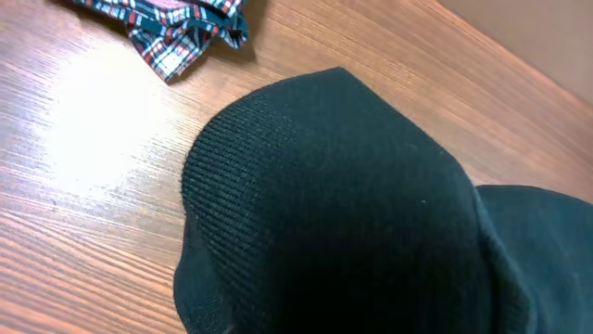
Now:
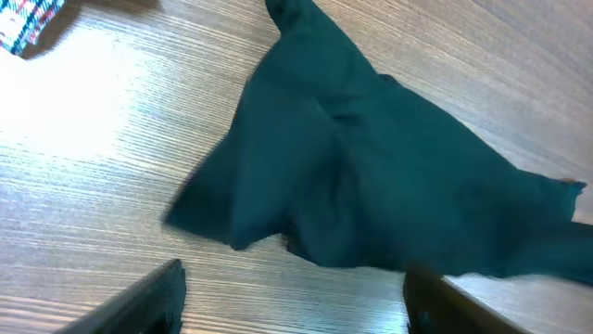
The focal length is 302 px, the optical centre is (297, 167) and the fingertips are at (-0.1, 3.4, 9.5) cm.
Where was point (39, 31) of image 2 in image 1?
[185, 67]
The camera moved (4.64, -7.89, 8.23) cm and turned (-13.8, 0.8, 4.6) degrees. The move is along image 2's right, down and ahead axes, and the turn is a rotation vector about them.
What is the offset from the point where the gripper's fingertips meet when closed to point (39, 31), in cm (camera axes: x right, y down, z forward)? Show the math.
In image 1: (185, 67)
Lens distortion: small
With the camera's turn undone = (185, 67) rotated by (13.8, -0.8, -4.6) degrees = (155, -12)
Disparity in x = 155 - 39 = 116 px
Pixels from centre = 155 - 297 = -142 px
Depth = (focal length * move right - pixels from centre * move ahead) / disparity = (302 * 4.64 - (-142) * 8.23) / 116 = (1401.28 - (-1168.66)) / 116 = 2569.94 / 116 = 22.2 cm
Right of the camera ≈ -19.2 cm
Down from the camera ≈ -10.2 cm
Offset = (right, down, depth) - fingertips = (-19.2, -10.2, 22.2) - (-0.1, 3.4, 9.5) = (-19.1, -13.6, 12.7) cm
Is that point where the fingertips would close? no
